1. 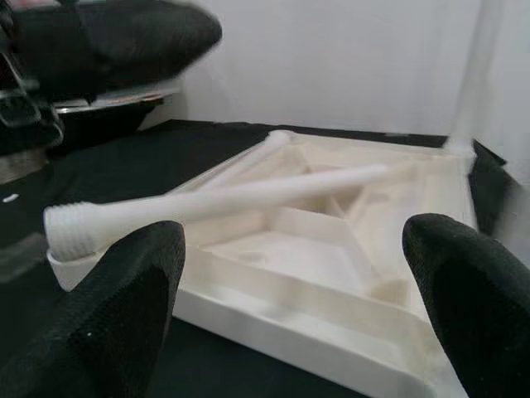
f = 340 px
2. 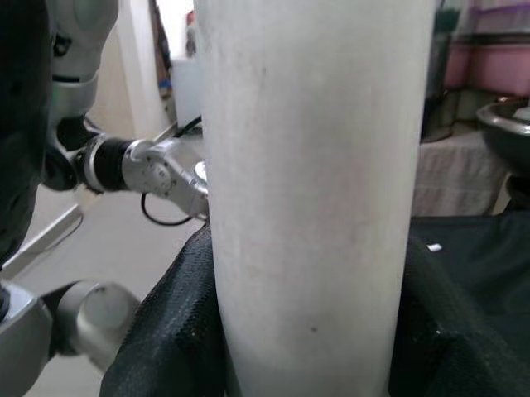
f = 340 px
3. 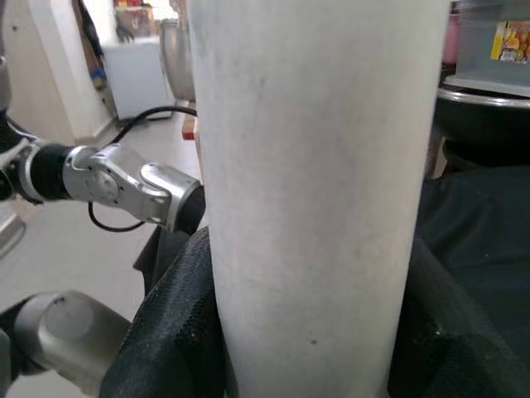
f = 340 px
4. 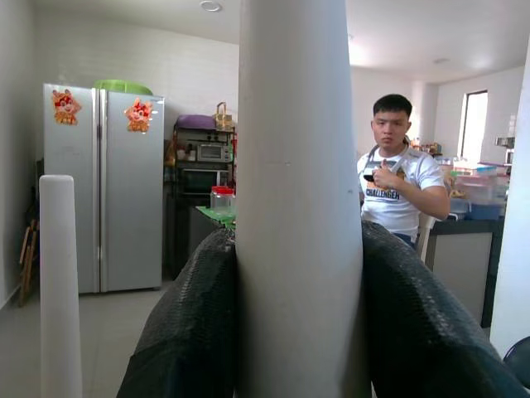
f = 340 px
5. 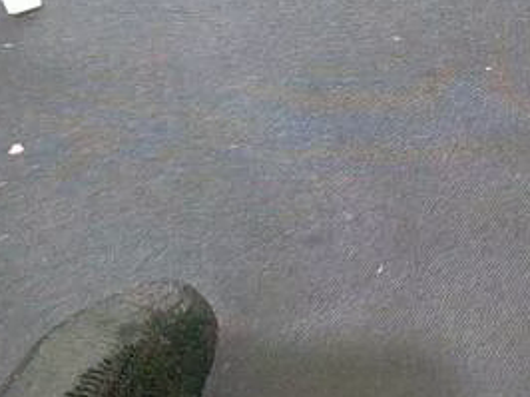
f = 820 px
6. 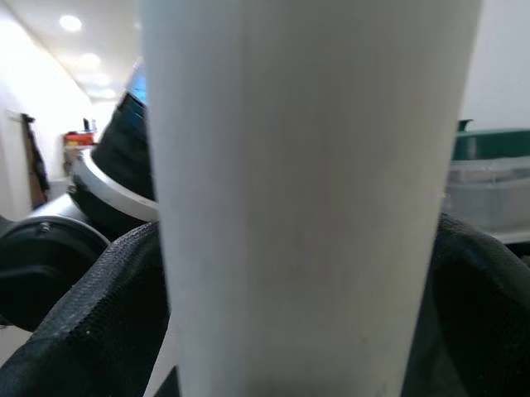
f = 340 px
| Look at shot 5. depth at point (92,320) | 87 mm |
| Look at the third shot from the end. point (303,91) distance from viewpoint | 74 mm |
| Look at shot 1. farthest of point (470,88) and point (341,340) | point (470,88) |
